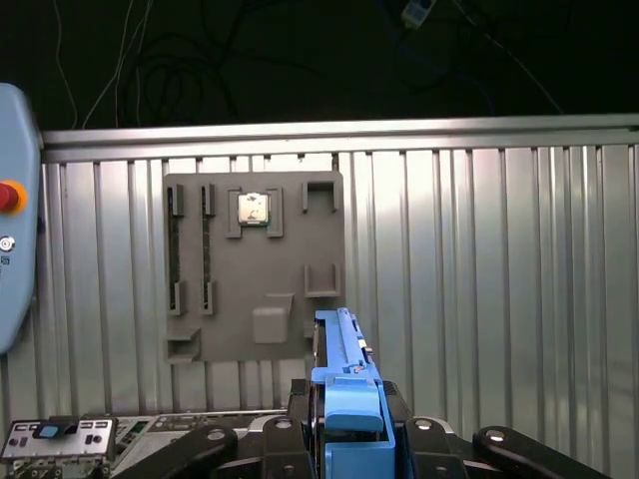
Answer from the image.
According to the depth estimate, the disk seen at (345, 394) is 12.5 cm from the camera.
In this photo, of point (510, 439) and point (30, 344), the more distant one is point (30, 344).
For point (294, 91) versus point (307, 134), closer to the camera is point (307, 134).
